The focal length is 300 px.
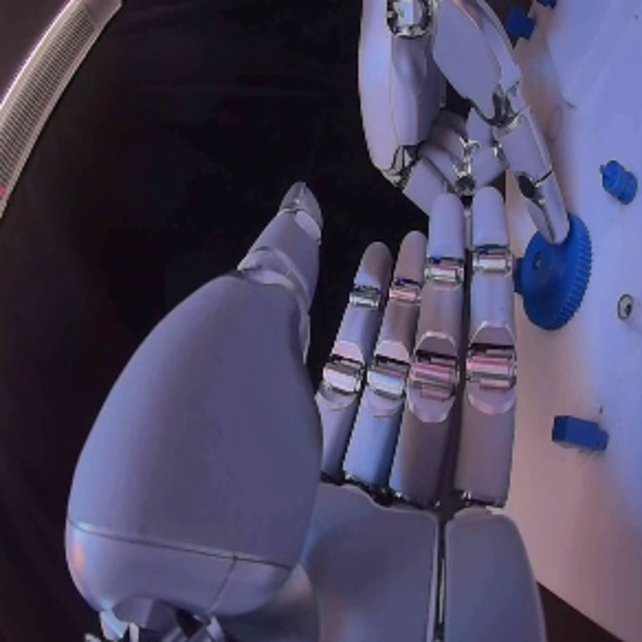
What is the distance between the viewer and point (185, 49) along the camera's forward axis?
831 mm

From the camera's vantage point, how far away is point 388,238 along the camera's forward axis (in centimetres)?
65.0

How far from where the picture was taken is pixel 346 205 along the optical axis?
2.205 ft

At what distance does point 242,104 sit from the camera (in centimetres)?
75.2

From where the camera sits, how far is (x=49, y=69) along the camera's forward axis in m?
0.800

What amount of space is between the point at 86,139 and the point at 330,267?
1.010 metres

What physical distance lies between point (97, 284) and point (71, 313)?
12.4cm

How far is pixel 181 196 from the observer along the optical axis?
718mm

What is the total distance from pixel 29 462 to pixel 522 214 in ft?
4.066

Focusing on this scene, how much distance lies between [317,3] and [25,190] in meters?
1.331

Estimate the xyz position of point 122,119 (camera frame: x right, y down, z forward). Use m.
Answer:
(-0.691, -0.576, 0.802)

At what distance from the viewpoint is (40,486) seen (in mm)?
598

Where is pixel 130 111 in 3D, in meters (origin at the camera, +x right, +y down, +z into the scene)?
(-0.658, -0.600, 0.805)

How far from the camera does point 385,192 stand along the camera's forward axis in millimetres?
668
